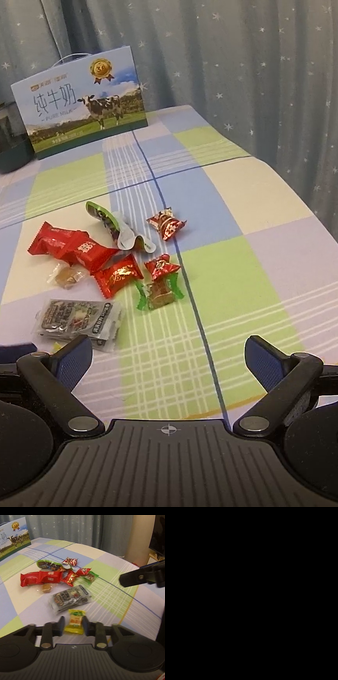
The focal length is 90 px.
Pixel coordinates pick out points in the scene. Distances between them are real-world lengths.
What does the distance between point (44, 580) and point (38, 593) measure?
0.04m

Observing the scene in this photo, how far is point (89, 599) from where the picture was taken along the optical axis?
0.20m

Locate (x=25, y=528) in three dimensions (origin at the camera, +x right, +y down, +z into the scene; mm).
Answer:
(-327, -406, 369)

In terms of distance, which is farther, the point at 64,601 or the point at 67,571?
the point at 67,571

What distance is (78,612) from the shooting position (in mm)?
163

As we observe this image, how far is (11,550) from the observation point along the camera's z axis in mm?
382

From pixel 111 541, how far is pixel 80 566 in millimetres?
1068

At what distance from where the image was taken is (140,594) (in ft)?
0.72

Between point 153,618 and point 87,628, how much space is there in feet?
0.59

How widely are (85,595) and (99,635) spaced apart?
116 millimetres

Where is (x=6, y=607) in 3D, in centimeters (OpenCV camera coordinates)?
(-18.9, 2.6, 18.1)

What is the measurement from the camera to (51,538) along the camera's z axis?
2.427ft

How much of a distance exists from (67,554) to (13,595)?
0.25m

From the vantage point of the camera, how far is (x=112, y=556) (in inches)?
13.80

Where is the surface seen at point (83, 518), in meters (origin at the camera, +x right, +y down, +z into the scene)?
(0.037, -0.914, 0.822)

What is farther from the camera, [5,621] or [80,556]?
[80,556]

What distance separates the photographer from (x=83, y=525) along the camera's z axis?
0.89 meters

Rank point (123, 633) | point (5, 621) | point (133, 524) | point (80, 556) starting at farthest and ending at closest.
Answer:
point (133, 524), point (80, 556), point (5, 621), point (123, 633)

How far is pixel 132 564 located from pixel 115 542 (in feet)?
3.19

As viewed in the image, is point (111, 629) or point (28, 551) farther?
point (28, 551)

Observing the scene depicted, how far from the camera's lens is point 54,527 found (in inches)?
26.56

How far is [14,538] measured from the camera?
0.36m

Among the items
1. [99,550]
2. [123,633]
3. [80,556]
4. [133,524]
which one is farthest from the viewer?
[133,524]
